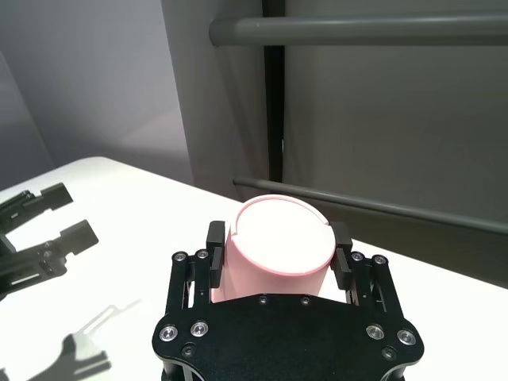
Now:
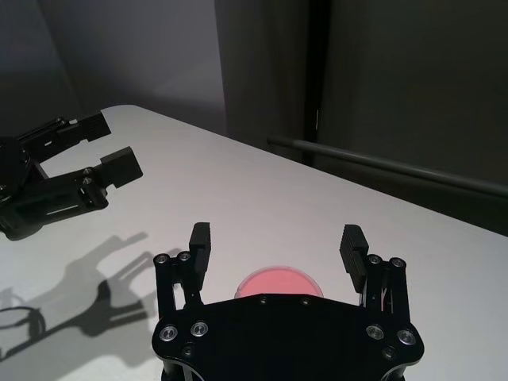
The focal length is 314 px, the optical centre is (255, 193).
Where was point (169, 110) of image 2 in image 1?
[137, 160]
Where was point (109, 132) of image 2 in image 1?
[71, 200]
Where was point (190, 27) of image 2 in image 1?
[152, 87]
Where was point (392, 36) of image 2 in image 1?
[339, 84]
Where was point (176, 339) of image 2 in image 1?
on the gripper
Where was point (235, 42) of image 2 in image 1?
[195, 97]
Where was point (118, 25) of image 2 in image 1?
[86, 84]
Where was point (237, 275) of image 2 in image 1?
hidden
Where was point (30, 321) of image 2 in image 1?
out of view
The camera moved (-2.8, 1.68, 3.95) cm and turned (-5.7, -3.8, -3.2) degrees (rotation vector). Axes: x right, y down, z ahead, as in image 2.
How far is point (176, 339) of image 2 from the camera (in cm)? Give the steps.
In image 1: it moves with the camera, so can't triangulate
Depth: about 10.2 cm
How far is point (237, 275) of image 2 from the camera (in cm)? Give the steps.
In image 1: hidden, so can't triangulate
Depth: about 29.4 cm
